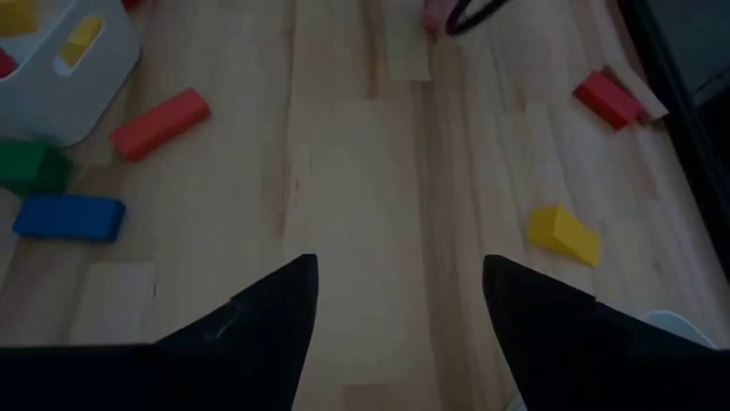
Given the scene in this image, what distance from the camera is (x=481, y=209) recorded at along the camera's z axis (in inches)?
12.61

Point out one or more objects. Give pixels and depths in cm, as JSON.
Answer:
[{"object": "green block", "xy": [29, 166], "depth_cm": 25.3}, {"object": "yellow wedge", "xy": [561, 233], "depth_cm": 29.7}, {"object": "blue block", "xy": [69, 217], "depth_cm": 25.8}, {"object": "orange-red bar", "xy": [161, 122], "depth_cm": 29.7}]

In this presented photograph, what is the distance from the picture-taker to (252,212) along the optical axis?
0.292m

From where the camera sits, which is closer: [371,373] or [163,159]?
[371,373]

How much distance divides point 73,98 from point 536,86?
41.1 centimetres

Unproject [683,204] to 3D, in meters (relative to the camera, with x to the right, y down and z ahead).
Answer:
(0.302, -0.002, 0.351)

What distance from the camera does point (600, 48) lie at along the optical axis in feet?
1.376

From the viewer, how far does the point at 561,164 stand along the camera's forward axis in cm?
35.0

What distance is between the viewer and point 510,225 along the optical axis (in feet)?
1.044

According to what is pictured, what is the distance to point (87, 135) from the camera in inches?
11.65

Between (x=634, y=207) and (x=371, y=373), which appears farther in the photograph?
(x=634, y=207)

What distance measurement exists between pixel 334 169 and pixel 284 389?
24.7 centimetres

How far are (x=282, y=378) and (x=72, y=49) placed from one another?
302 mm

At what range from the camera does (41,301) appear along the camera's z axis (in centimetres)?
24.9

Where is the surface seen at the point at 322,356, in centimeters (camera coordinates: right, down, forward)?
(-3.2, 10.5, 25.9)

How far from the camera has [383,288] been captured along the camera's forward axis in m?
0.283

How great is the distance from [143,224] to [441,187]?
240mm

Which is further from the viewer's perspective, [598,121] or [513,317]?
[598,121]
